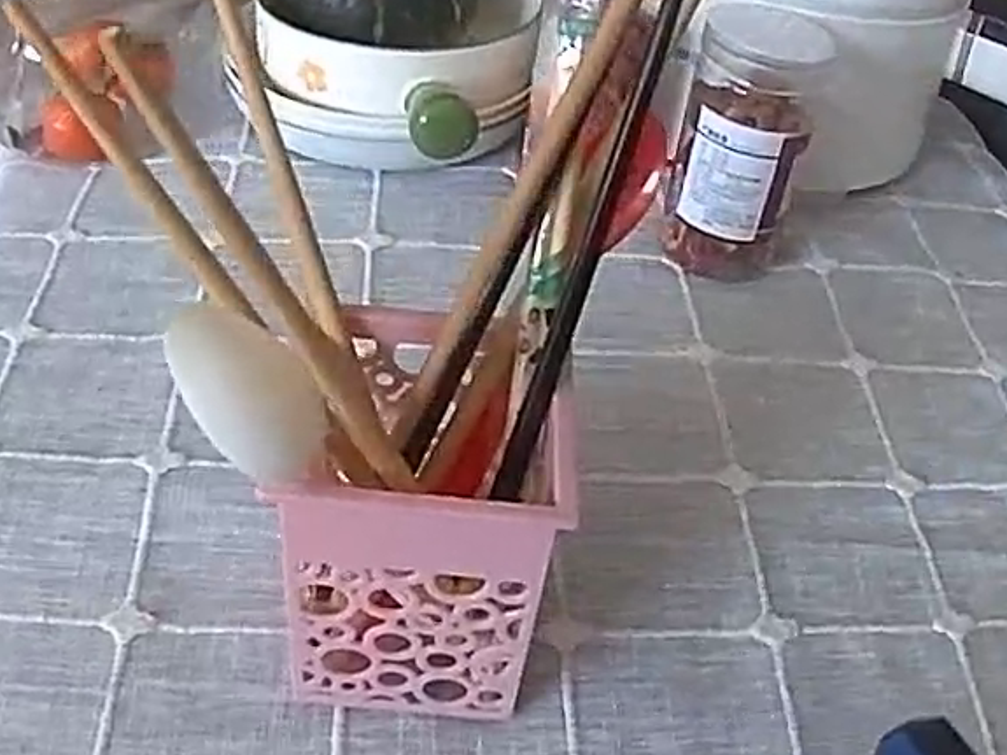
1. Let me know the length of the white spoon.
A) 2.8 centimetres
B) 1.6 centimetres
C) 4.7 centimetres
C)
2. How much is the width of the white spoon?
A) 3.8 centimetres
B) 2.6 centimetres
C) 8.3 centimetres
D) 5.7 centimetres
B)
3. Which of the white spoon and the pink lattice holder is at the front, depth-wise?
A) the pink lattice holder
B) the white spoon
B)
4. Let me check the distance from the white spoon seen at (253,396) to the pink lattice holder seen at (408,594).
A) 8.0 centimetres
B) 16.0 centimetres
A)
